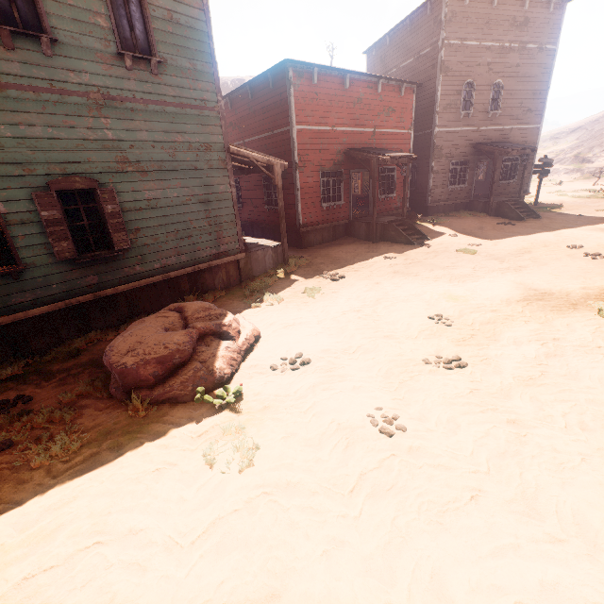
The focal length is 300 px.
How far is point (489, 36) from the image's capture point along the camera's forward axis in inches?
639

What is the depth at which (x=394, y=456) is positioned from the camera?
326 centimetres

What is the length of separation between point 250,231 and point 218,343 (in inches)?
516

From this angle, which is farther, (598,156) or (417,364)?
(598,156)

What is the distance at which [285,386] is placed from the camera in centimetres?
489

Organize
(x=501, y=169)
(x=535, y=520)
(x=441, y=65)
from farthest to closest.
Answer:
1. (x=501, y=169)
2. (x=441, y=65)
3. (x=535, y=520)

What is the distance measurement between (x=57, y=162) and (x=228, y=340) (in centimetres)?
500

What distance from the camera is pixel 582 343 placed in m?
5.54

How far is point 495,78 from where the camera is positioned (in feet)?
56.2

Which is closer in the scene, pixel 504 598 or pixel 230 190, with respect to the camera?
pixel 504 598

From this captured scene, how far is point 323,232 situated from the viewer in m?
14.6

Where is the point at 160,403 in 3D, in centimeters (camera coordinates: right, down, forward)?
(-214, 154, 457)

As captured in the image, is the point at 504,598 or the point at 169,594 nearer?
the point at 504,598

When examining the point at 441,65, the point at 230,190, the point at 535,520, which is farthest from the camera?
the point at 441,65

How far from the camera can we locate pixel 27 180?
5.84 m

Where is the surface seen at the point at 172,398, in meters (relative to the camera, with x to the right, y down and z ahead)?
(-1.96, 1.46, 4.57)

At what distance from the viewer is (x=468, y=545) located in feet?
7.55

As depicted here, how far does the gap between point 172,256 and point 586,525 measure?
8723 mm

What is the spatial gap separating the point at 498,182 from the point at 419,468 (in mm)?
22314

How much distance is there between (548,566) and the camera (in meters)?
2.11

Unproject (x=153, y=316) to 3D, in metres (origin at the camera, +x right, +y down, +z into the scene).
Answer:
(-2.87, 0.28, 5.83)

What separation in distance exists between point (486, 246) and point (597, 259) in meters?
3.29

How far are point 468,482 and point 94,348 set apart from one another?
24.0 ft
